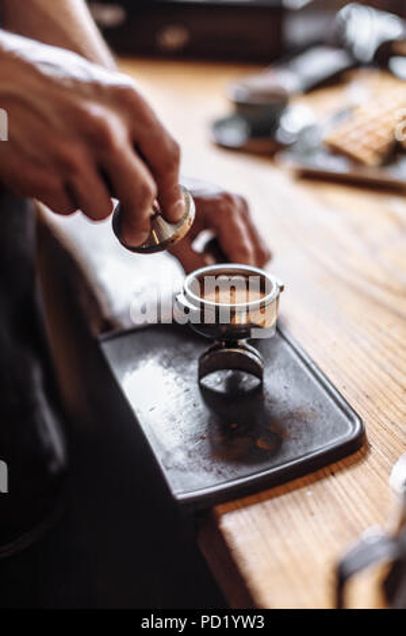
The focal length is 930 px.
Give me the width of the black tamping mat @ column 229, row 414, please. Measure in mm. No need to be exact. Spell it out. One hundred twenty-six millimetres.
depth of the metal tamper @ column 159, row 228
Measure in mm. No need to be exact. Spell it out. Six hundred forty-two millimetres.
